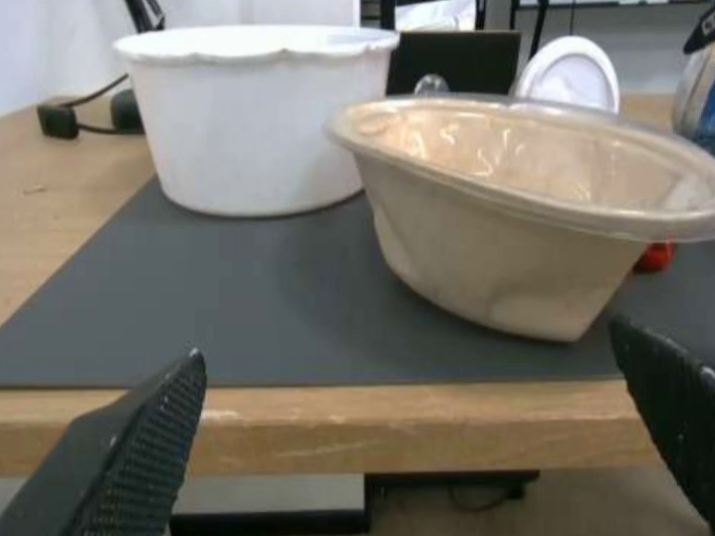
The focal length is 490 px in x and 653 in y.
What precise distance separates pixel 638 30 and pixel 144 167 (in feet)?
9.253

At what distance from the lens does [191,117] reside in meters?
0.340

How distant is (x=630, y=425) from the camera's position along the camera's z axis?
19.7cm

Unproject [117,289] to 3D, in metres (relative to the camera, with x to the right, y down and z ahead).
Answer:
(-0.143, 0.010, 0.291)

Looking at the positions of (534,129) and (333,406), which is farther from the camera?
(534,129)

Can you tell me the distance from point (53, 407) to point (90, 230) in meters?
0.182

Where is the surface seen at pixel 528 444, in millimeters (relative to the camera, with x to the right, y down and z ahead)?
(72, 56, 201)

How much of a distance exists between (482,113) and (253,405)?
0.690ft

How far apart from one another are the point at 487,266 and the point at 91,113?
65.8 centimetres

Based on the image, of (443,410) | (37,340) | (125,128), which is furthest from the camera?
(125,128)

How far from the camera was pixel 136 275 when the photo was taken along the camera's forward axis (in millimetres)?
305

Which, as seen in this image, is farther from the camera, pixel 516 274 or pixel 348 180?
pixel 348 180

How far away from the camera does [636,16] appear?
8.406 ft

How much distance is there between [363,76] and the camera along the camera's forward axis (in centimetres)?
35.9

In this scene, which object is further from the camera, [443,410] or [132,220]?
[132,220]

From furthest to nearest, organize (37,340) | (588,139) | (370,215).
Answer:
(370,215)
(588,139)
(37,340)

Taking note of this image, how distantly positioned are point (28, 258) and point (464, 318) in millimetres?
291

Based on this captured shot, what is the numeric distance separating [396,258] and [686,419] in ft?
0.567

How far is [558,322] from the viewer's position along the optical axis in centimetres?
22.2

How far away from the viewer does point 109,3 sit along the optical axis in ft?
2.513

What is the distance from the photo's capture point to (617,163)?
26.6 centimetres

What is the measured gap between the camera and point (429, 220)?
222mm

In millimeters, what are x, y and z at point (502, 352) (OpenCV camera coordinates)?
(70, 31, 233)
